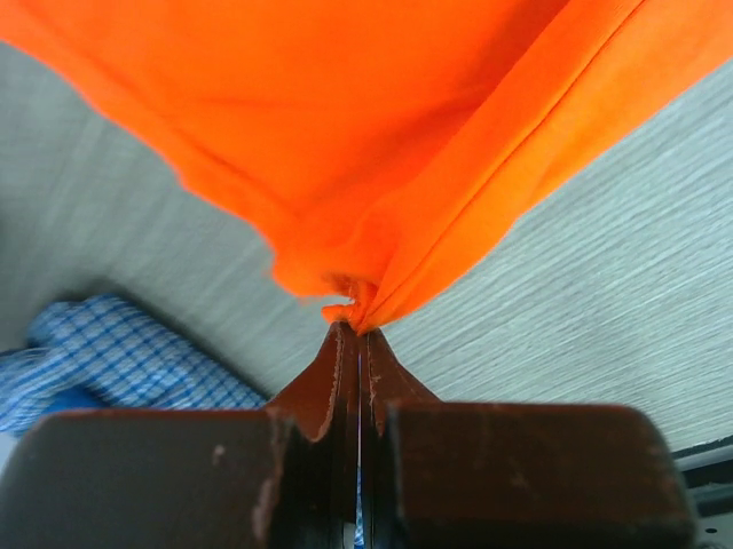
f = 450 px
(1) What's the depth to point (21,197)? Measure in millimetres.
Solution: 201 millimetres
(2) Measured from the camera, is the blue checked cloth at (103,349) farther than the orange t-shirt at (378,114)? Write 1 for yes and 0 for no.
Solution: 1
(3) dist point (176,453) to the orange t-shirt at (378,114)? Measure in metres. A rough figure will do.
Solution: 0.14 metres
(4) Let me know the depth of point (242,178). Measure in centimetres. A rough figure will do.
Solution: 18 centimetres
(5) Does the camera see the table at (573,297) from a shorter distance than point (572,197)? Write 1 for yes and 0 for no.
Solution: 0
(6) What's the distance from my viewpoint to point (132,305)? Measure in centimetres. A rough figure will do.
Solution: 23 centimetres
